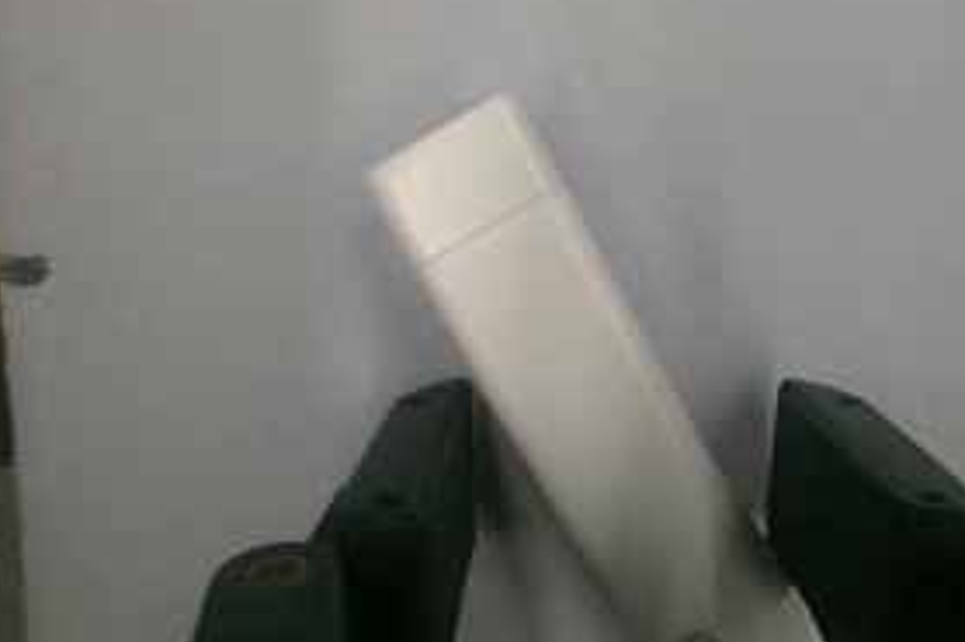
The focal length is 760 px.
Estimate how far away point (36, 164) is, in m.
0.096
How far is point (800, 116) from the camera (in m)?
0.100
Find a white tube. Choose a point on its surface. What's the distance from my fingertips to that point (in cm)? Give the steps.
Where the fingertips would meet: at (601, 449), depth ≈ 11.2 cm
White tube: at (588, 463), depth ≈ 8.6 cm
Ahead = object depth - fingertip depth = 8.6 - 11.2 = -2.6 cm
Right of the fingertips ≈ -0.4 cm
Down from the fingertips ≈ 0.0 cm
Straight-line distance = √(ahead² + right² + down²) = √((-2.6)² + (-0.4)² + 0.0²) = 2.6 cm
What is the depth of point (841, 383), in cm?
10.8
